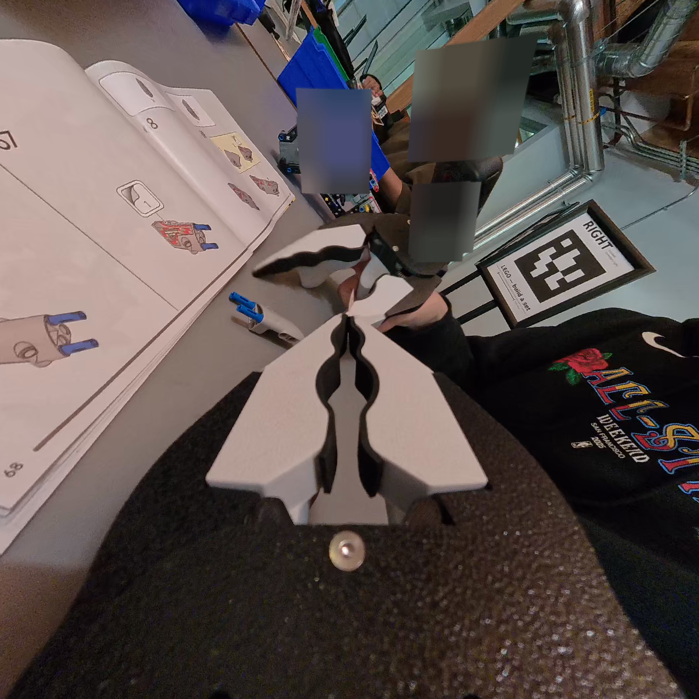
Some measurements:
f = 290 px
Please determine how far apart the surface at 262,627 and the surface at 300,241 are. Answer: 0.230 meters
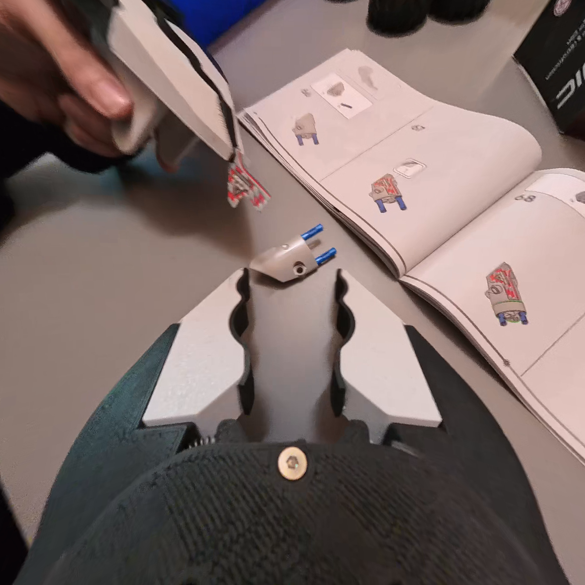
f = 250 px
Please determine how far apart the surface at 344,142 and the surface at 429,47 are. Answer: 0.133 meters
